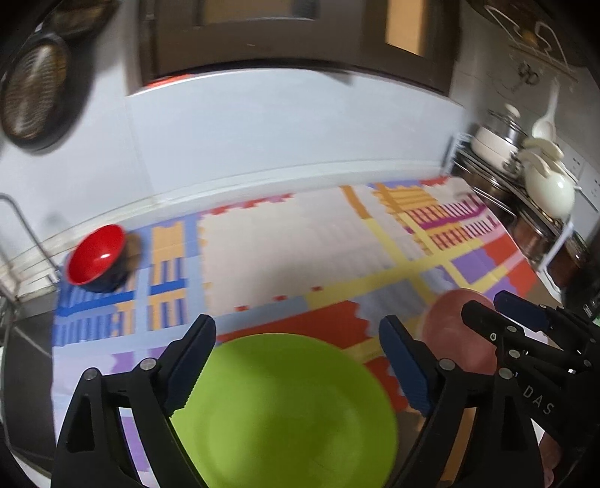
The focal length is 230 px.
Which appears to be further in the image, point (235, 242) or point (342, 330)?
point (235, 242)

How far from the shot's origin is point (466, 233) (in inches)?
15.52

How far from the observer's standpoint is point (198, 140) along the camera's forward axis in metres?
0.303

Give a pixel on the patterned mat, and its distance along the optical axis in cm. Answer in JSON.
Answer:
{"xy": [300, 244], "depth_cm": 34.3}

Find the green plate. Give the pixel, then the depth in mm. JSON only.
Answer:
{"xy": [284, 409], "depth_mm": 185}

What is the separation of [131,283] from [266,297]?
0.682 feet

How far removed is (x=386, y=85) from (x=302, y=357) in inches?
18.45

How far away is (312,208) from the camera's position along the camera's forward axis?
396 mm

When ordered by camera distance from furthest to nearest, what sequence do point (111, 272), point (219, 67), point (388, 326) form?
point (219, 67) → point (111, 272) → point (388, 326)

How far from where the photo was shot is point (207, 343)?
9.6 cm

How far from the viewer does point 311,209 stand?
0.394m

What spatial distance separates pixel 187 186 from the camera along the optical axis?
349 millimetres

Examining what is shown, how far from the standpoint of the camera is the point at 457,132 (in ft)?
1.455

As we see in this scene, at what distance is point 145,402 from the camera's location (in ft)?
0.155

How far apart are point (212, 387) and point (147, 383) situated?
0.516 feet

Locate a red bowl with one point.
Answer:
[95, 255]

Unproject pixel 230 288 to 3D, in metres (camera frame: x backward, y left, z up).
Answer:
(-0.285, 0.085, -0.044)

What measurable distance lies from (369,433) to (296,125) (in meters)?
0.430

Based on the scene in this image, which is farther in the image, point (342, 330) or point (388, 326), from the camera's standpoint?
point (342, 330)

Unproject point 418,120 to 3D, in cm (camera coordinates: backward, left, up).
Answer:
(-40.5, -27.7, 30.5)
